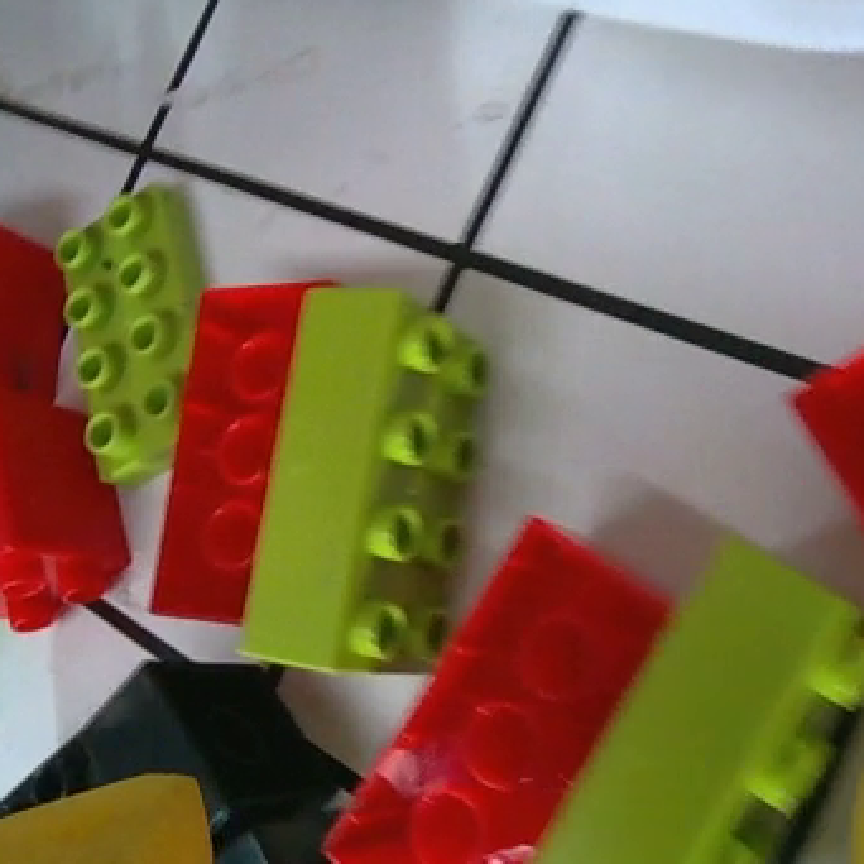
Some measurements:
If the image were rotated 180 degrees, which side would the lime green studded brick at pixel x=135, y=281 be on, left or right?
right
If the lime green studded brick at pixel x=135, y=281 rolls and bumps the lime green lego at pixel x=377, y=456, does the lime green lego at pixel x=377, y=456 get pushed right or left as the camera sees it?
right
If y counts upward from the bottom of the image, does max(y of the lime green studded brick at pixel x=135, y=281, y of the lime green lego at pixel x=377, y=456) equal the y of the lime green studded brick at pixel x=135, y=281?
yes
